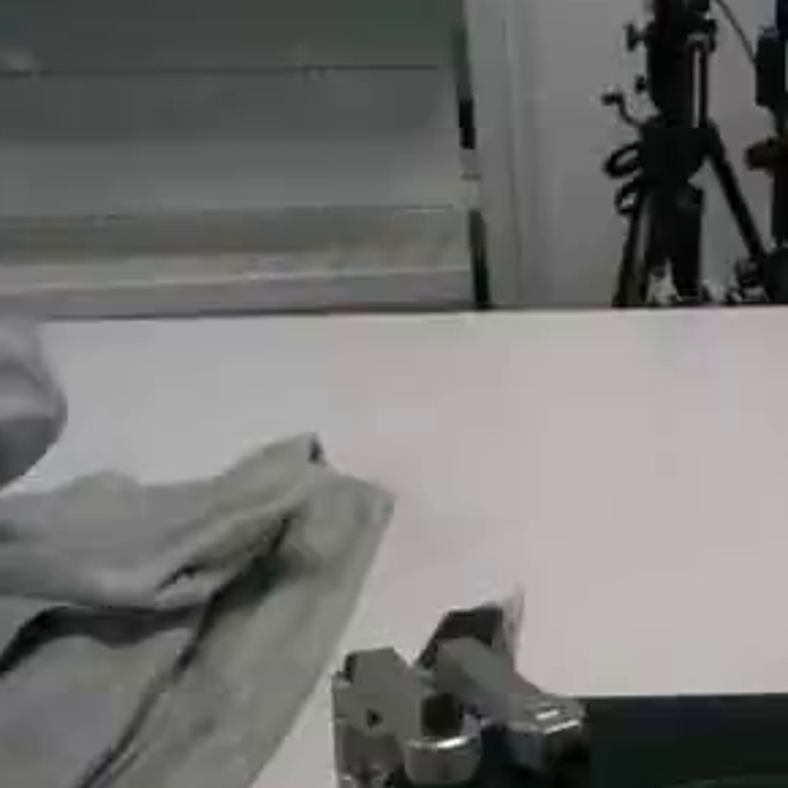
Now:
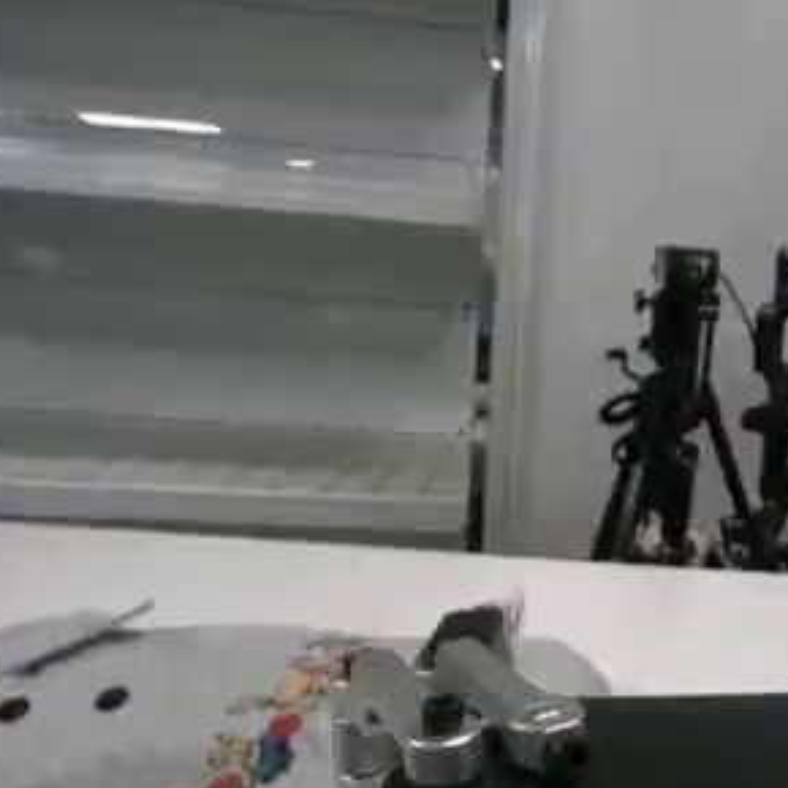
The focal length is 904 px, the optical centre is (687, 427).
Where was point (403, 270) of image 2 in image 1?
[379, 28]
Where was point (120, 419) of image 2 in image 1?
[125, 218]
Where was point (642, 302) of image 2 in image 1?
[634, 39]
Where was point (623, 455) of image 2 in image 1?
[629, 206]
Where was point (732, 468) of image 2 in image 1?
[741, 209]
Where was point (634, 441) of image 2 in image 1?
[639, 192]
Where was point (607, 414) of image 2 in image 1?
[611, 167]
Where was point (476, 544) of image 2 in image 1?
[487, 310]
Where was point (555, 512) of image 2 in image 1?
[574, 274]
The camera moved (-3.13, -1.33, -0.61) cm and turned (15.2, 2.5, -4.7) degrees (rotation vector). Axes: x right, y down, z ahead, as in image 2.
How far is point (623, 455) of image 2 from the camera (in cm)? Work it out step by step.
In image 1: (629, 206)
Lens distortion: small
Without the rotation = (629, 206) rotated by (-15.2, -2.5, 4.7) degrees = (599, 444)
Parallax in x = 599 − 623 = -24 px
Pixels from centre = 599 − 687 = -88 px
Depth = (focal length × move right − pixels from centre × move ahead) ÷ parallax = (904 × (-3.13) − (-88) × (-0.61)) ÷ (-24) = (-2829.52 − 53.68) ÷ (-24) = -2883.2 ÷ (-24) = 120.1 cm
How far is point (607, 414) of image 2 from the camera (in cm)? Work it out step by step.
In image 1: (611, 167)
Lens distortion: small
Without the rotation = (611, 167) rotated by (-15.2, -2.5, 4.7) degrees = (586, 406)
Parallax in x = 586 − 607 = -21 px
Pixels from centre = 586 − 687 = -101 px
Depth = (focal length × move right − pixels from centre × move ahead) ÷ parallax = (904 × (-3.13) − (-101) × (-0.61)) ÷ (-21) = (-2829.52 − 61.61) ÷ (-21) = -2891.13 ÷ (-21) = 137.7 cm
